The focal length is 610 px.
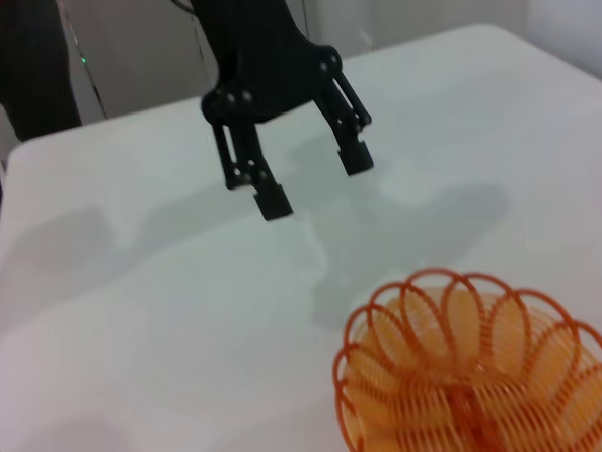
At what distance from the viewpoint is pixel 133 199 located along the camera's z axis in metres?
0.571

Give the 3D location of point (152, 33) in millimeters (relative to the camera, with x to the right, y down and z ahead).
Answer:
(-425, -551, 1778)

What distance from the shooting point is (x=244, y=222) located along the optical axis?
1.719 feet

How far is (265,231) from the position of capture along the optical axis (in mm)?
511

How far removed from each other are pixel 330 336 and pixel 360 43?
1.097 metres

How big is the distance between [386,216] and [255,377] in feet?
0.610

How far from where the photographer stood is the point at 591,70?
0.698m

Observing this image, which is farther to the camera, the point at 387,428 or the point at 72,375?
the point at 72,375

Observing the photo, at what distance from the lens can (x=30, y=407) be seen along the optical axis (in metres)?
0.394

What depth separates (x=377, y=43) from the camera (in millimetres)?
1288

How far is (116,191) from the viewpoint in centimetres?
58.5

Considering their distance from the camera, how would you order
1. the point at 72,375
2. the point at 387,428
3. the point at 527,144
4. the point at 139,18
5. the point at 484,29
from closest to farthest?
the point at 387,428, the point at 72,375, the point at 527,144, the point at 484,29, the point at 139,18

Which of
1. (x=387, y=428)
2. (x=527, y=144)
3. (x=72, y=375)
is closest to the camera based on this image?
(x=387, y=428)

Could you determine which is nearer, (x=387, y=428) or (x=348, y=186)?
(x=387, y=428)

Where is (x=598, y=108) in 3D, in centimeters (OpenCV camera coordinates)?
(29.3, -11.5, 60.9)

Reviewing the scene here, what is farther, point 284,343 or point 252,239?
point 252,239

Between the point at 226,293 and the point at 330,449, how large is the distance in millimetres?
152

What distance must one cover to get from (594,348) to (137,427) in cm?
28.4

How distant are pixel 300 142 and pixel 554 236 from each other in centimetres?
26.3

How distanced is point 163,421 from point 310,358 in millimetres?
98

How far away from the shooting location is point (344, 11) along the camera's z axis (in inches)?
56.33

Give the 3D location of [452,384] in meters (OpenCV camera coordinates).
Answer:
(0.084, 0.088, 0.343)

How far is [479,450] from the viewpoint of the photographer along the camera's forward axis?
31.5cm
